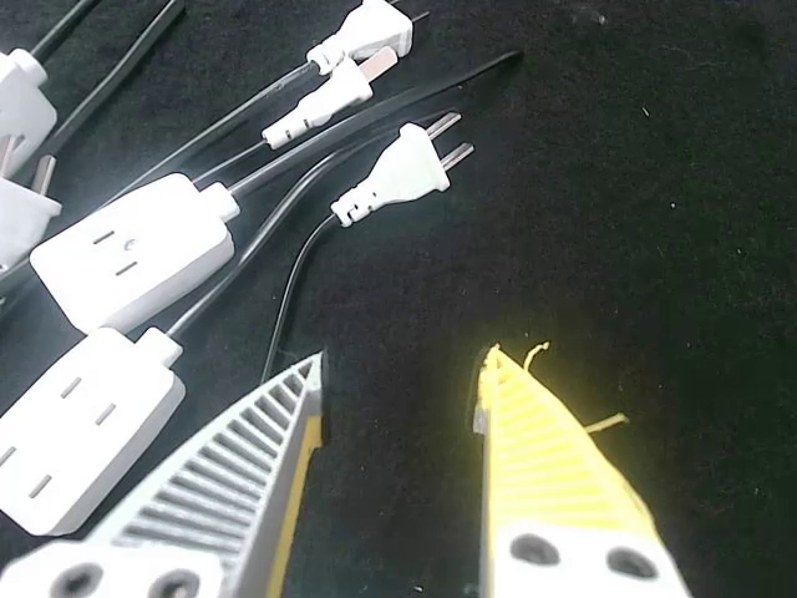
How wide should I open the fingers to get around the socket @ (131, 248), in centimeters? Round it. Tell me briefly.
I'd put it at 3 cm.

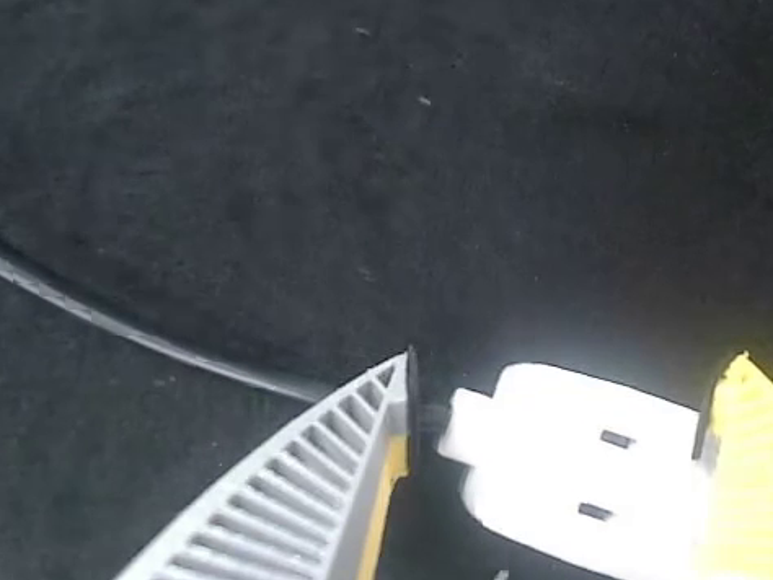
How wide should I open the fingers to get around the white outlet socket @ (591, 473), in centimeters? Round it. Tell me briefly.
I'd put it at 3 cm.

